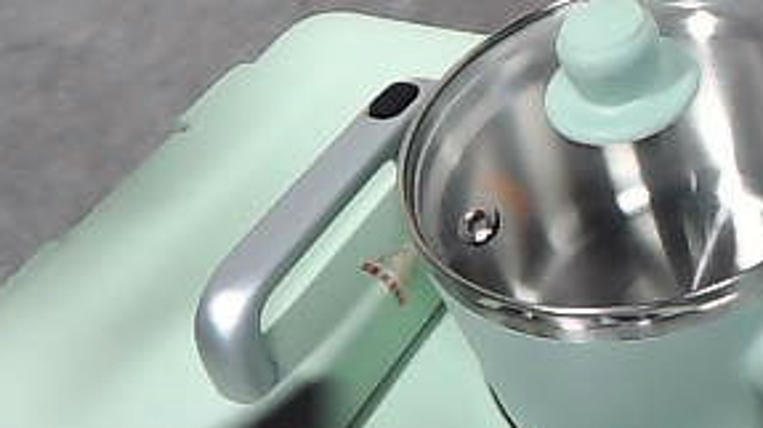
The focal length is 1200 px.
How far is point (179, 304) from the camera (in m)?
0.459
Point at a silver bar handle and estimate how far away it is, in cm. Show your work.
Pixel: (240, 365)
Edges: (214, 384), (356, 116)
Size in the image = sqrt((356 - 214)**2 + (384 - 116)**2) = 303 px
Real size ~ 10.9 cm
Depth = focal length * real size / size in the image = 1200 * 10.9 / 303 = 43.2 cm
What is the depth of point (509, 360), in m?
0.367
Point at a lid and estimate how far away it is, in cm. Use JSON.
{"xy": [652, 147], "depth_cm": 37.0}
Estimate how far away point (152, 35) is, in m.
0.801
